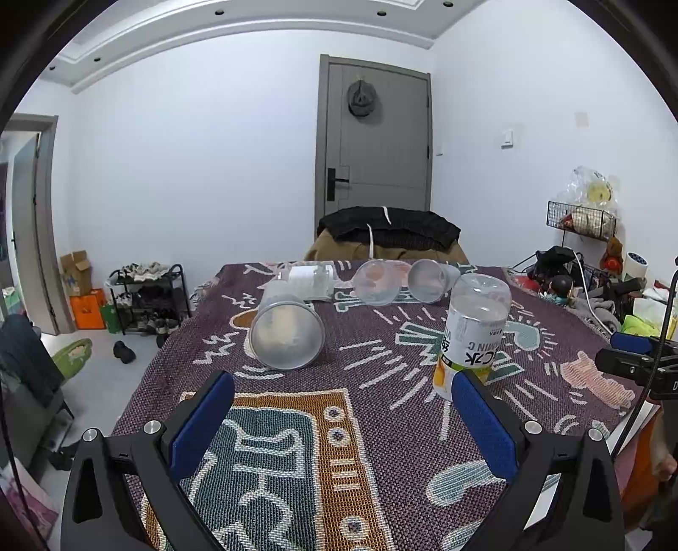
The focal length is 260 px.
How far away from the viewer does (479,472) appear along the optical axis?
6.31 inches

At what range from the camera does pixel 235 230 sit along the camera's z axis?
1720 millimetres

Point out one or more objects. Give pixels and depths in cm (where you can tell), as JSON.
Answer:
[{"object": "wire rack", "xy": [581, 220]}, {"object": "orange-and-white label", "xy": [470, 335], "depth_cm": 21.6}, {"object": "frosted cup", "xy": [287, 330], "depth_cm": 29.4}, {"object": "shoe rack", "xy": [148, 296], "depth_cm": 154.4}, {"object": "black jacket", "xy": [388, 231], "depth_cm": 87.0}]

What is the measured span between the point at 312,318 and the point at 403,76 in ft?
7.038

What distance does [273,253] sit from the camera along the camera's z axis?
1836 mm

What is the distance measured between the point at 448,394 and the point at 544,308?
433 mm

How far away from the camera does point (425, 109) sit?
1600 millimetres

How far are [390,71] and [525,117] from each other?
3.891 feet

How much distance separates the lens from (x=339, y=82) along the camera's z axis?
1.427 meters

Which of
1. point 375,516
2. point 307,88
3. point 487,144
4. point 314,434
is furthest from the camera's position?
point 307,88

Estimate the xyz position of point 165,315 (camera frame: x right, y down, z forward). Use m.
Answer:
(-1.330, 0.161, 1.644)

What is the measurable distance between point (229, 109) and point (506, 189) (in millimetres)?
1843

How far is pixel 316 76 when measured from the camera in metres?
1.393

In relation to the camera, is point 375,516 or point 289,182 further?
point 289,182

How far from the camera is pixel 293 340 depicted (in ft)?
0.987

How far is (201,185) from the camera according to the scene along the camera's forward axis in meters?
1.551

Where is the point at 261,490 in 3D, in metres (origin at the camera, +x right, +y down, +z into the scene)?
(-0.061, 0.150, 0.151)

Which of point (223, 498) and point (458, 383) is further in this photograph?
point (223, 498)
